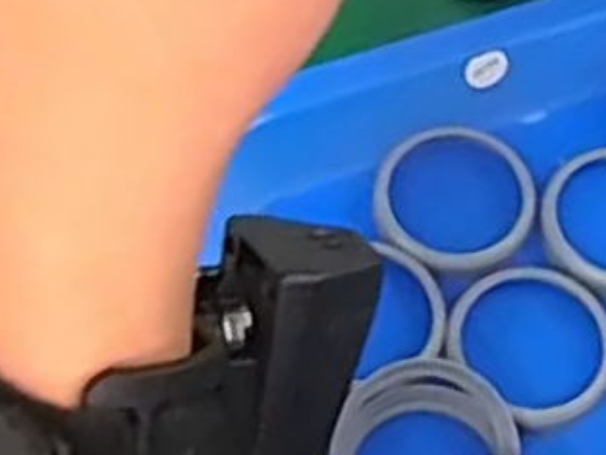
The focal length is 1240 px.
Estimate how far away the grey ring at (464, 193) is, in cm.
44.7
